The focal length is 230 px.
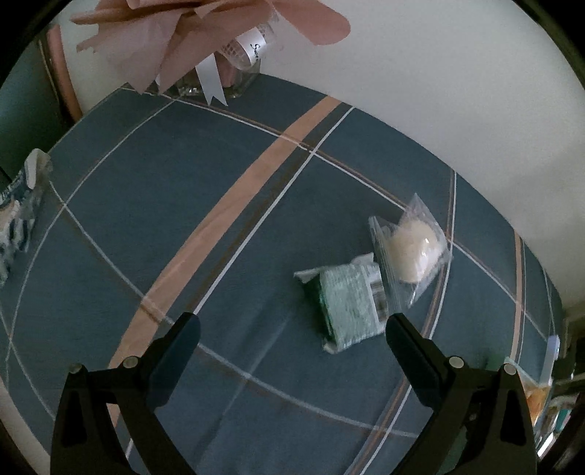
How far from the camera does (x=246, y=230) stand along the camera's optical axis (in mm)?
188

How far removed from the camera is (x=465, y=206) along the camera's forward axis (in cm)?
25.3

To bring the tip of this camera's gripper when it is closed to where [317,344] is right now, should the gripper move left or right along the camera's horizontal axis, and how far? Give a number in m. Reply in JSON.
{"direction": "right", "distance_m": 0.020}

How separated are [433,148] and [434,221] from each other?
196 mm

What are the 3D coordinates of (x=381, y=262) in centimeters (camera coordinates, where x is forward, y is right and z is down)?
(17.2, 7.3, 0.9)

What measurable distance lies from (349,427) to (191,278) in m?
0.18

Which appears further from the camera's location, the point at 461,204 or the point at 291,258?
the point at 461,204

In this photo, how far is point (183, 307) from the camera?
0.16 meters

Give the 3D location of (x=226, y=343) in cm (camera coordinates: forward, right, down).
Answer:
(15.3, -4.8, 6.8)

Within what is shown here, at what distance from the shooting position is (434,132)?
25.8 cm

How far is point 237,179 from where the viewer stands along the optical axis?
20.7 centimetres

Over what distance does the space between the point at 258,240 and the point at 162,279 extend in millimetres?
88

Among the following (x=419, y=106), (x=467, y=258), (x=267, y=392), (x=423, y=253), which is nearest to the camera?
(x=267, y=392)

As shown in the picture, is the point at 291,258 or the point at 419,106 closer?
the point at 291,258

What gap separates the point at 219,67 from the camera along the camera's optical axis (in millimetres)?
189

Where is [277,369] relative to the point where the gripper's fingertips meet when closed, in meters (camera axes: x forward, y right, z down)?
(0.021, -0.010, 0.053)

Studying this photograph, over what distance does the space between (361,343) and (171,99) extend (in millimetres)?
398

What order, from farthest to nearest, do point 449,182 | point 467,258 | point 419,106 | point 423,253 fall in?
point 449,182, point 419,106, point 467,258, point 423,253

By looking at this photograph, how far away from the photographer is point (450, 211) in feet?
0.79

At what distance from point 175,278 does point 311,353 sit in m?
0.12

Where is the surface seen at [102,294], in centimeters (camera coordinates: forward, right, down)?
(14.5, -16.7, 3.9)

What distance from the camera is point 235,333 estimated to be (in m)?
0.16

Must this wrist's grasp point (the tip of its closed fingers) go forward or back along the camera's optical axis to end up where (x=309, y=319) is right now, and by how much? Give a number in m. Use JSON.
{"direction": "forward", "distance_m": 0.038}

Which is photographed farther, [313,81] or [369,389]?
[313,81]

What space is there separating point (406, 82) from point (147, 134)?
1.178ft

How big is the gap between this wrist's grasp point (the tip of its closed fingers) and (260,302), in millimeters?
44

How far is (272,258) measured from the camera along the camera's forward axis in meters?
0.18
